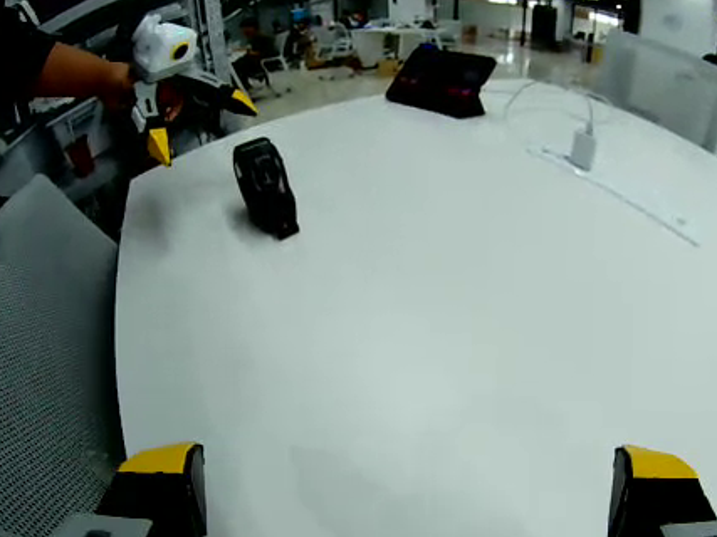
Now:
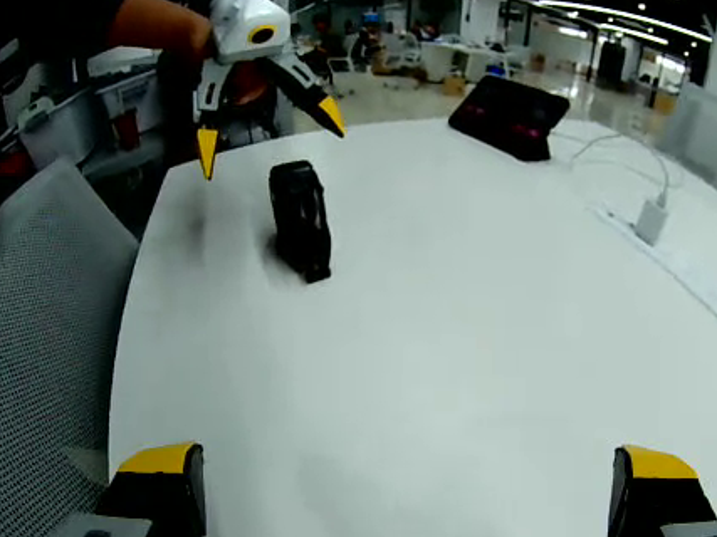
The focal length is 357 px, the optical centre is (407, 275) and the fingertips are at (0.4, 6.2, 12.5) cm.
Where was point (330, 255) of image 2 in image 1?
[296, 213]
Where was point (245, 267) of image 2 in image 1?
[221, 239]
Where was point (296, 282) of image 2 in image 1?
[269, 241]
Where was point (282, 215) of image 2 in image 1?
[249, 187]
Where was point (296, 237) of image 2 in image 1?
[263, 203]
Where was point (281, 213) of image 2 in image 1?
[247, 186]
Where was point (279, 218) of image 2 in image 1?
[245, 192]
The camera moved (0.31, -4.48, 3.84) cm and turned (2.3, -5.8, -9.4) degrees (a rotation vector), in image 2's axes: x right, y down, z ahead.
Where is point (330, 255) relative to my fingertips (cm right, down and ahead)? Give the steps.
Match in image 1: (296, 213)
Lens distortion: too large to triangulate
Depth by eye ≈ 31.6 cm
Right of the camera ≈ -7.0 cm
Down from the camera ≈ -1.9 cm
From the fingertips = (right, down, depth) - fingertips = (-7.0, -1.9, 31.6) - (0.4, 6.2, 12.5) = (-7.4, -8.1, 19.1) cm
Between the fingers? no
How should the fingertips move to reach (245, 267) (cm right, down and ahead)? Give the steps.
Match in image 1: (221, 239)
Lens distortion: too large to triangulate
Depth by eye ≈ 31.9 cm
Right of the camera ≈ -15.6 cm
Down from the camera ≈ -0.8 cm
From the fingertips = (right, down, depth) - fingertips = (-15.6, -0.8, 31.9) - (0.4, 6.2, 12.5) = (-16.0, -7.0, 19.4) cm
Between the fingers? no
